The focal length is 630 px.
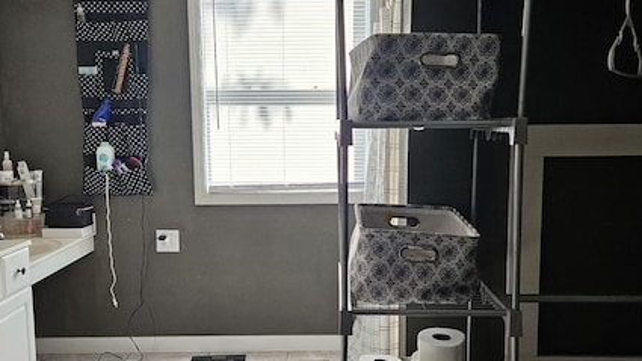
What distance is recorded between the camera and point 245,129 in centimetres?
376

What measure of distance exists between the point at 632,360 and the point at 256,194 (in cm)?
239

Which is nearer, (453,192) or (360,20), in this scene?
(453,192)

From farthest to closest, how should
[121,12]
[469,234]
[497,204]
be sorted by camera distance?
[121,12], [497,204], [469,234]

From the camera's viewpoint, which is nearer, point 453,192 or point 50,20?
point 453,192

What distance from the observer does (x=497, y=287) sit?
184 cm

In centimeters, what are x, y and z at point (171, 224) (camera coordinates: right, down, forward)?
(-90, 27, 376)

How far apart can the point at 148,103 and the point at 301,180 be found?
101 centimetres

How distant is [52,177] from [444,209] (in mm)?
2796

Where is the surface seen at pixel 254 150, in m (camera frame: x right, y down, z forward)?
(-0.40, -0.18, 3.77)

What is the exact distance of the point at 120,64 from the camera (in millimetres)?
3629

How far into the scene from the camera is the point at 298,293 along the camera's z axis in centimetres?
382

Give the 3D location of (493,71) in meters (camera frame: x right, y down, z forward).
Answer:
(0.40, -0.25, 1.47)

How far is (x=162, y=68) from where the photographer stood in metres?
3.69

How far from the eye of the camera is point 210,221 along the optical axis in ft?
12.4

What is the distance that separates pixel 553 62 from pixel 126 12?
2634 mm

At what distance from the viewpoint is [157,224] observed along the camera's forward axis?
3.76m

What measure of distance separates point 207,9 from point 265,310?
5.99 ft

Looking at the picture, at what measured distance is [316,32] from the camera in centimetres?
372

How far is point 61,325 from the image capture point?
3787 millimetres

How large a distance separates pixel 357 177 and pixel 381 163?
1.44 metres

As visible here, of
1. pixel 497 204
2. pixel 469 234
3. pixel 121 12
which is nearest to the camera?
pixel 469 234

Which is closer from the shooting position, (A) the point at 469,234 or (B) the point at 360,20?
(A) the point at 469,234
